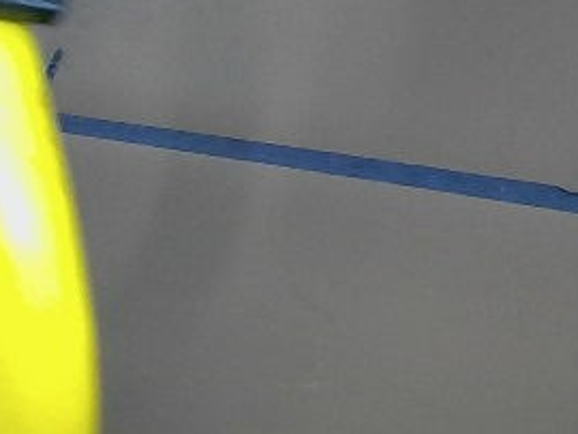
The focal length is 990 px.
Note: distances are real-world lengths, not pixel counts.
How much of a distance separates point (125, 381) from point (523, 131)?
21.7cm

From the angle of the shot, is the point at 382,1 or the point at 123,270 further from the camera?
the point at 123,270

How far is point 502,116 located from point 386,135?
53 millimetres

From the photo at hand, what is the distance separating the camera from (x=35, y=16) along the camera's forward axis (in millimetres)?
257

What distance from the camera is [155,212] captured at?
1.600 ft

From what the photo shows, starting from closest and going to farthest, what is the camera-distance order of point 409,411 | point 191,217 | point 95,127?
point 409,411 < point 191,217 < point 95,127

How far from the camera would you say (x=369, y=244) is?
42.7cm

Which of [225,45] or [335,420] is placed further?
[225,45]

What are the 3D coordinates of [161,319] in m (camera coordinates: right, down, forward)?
(-0.059, 0.048, 0.471)

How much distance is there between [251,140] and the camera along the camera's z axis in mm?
471

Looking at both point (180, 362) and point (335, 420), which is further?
point (180, 362)

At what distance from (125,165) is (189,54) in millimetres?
64

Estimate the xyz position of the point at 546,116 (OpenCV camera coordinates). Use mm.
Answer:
(107, -42, 401)

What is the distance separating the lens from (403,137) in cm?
43.1

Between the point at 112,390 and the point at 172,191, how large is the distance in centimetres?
9.8

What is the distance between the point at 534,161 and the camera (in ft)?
1.309

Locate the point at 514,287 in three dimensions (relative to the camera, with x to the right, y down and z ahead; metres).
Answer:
(0.091, 0.028, 0.391)

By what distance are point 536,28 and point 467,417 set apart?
0.166m

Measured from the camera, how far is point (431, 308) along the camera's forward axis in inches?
15.99

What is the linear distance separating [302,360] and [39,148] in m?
0.202

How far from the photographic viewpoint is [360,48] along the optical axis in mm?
453

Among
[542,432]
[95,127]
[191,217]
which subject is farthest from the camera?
[95,127]

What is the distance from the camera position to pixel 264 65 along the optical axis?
1.566ft
